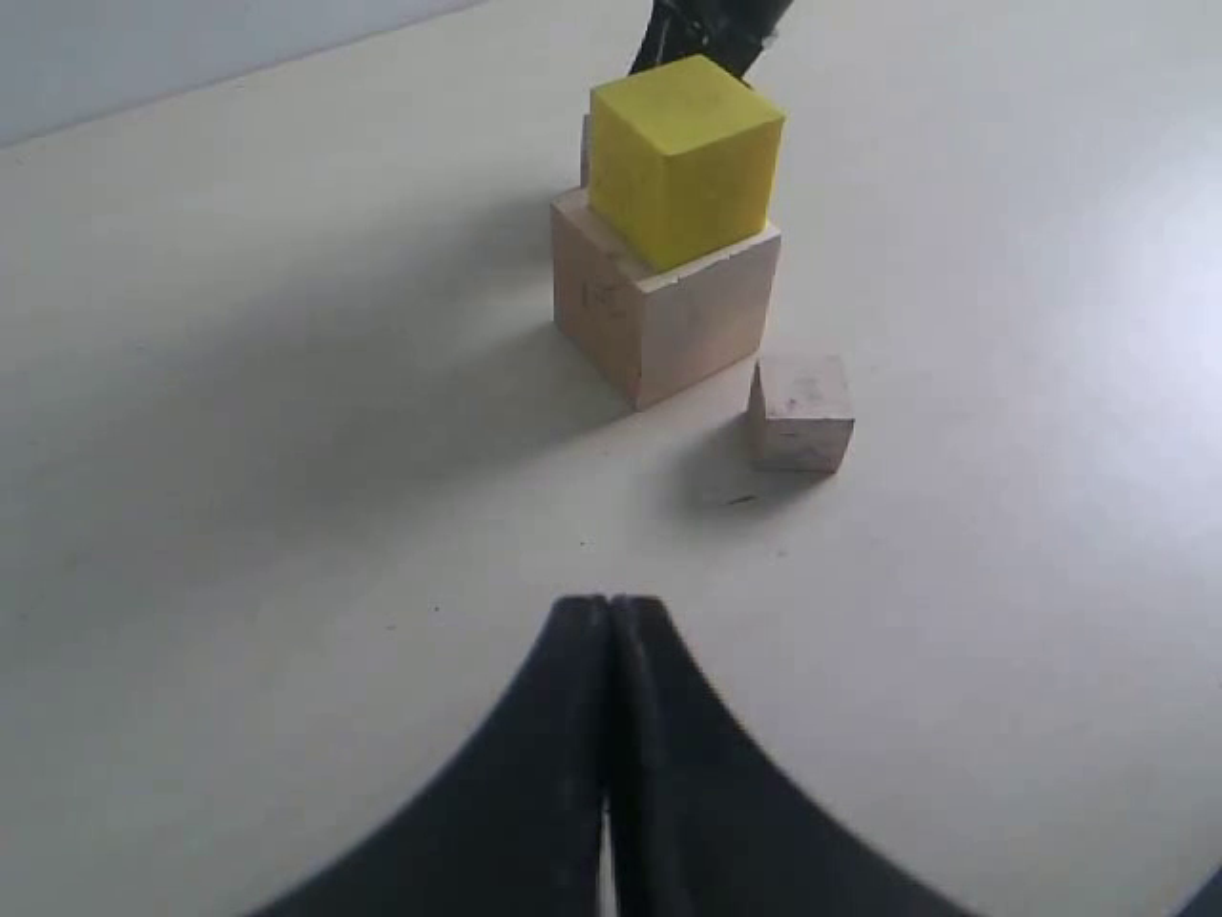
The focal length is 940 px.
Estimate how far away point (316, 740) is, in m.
0.360
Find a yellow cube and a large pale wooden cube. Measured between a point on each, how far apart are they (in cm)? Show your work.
Yellow cube: at (684, 134), depth: about 38.2 cm
Large pale wooden cube: at (659, 333), depth: about 43.5 cm
Offset across the image: about 7.6 cm
Depth offset = 43.5 - 38.2 = 5.3 cm
Total distance = sqrt(offset across the image^2 + depth offset^2) = sqrt(7.6^2 + 5.3^2) = 9.3 cm
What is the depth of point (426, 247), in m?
0.551
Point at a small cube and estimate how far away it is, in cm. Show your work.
Location: (799, 411)
Edges: (801, 358), (801, 470)
Size in the image = 470 - 358 = 112 px
True size: about 5.3 cm
Distance from the camera = focal length * true size / size in the image = 940 * 5.3 / 112 = 44.5 cm
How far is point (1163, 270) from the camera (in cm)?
54.8
